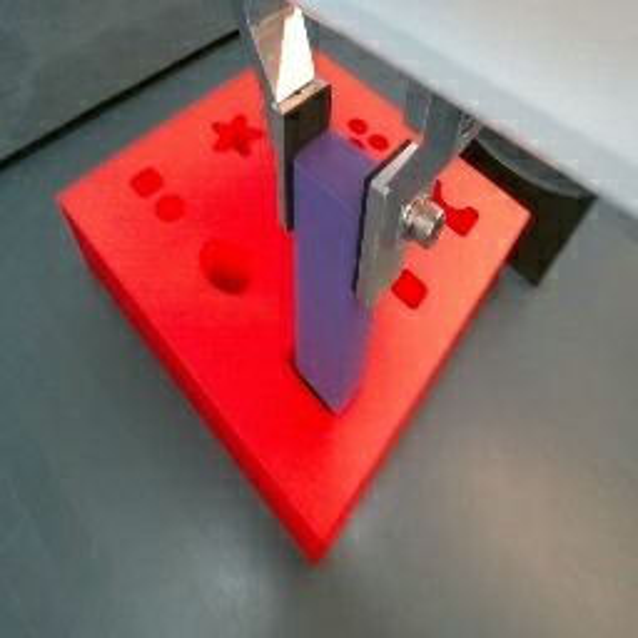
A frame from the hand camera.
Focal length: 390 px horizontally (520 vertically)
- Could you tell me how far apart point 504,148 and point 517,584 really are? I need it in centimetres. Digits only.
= 29.2
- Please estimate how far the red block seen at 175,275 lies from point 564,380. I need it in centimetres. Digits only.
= 27.1
